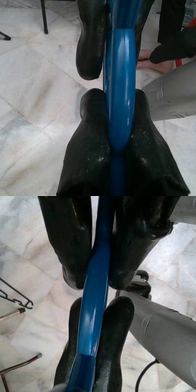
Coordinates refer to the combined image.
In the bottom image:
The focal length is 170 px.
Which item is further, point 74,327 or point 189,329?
point 189,329

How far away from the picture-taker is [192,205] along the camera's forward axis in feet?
0.902

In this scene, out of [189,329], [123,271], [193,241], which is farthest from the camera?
[193,241]

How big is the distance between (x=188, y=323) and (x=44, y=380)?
3.569 ft

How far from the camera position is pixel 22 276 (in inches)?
33.20

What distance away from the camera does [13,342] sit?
38.49 inches

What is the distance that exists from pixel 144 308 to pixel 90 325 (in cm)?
29.2

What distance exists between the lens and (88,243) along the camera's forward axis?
0.230 ft

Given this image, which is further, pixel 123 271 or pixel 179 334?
pixel 179 334

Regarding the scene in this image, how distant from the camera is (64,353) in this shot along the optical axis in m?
0.095

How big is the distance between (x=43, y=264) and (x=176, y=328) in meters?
0.707

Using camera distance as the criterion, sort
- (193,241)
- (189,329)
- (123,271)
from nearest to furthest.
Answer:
(123,271), (189,329), (193,241)

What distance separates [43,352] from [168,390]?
83.6cm

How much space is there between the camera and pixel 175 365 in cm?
25.9

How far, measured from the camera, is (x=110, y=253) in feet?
0.248

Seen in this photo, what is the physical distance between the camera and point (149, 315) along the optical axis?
31.8 centimetres

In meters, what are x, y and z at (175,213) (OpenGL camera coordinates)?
(0.135, 0.141, -0.312)

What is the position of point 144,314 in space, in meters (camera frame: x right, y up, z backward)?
(0.087, -0.039, -0.329)

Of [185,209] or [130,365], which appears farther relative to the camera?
[130,365]

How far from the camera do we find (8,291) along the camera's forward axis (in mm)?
870

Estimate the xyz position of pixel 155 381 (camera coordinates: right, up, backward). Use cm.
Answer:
(36.3, -55.6, -109.6)

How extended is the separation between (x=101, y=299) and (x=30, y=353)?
1087 millimetres

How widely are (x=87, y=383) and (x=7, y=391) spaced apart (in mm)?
1159
